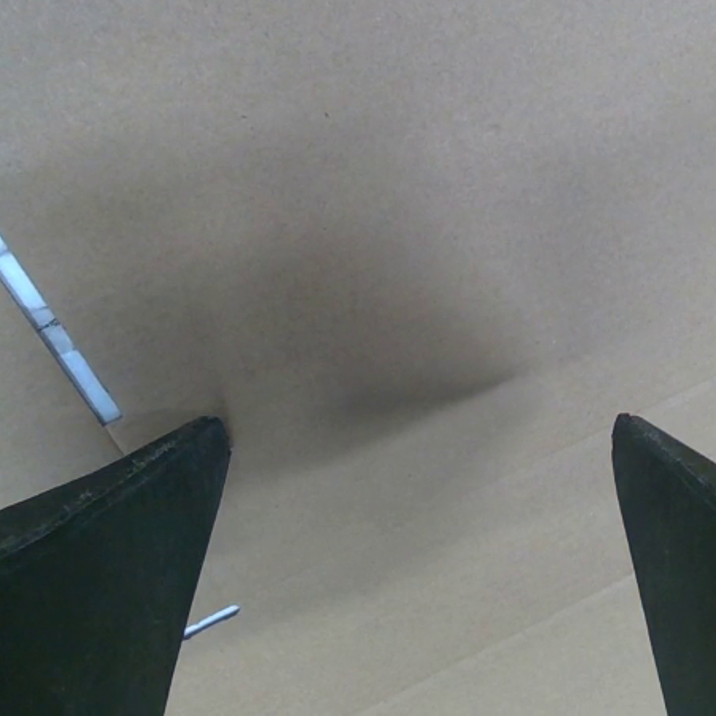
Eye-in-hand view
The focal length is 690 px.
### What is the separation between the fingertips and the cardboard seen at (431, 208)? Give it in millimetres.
Approx. 48 mm

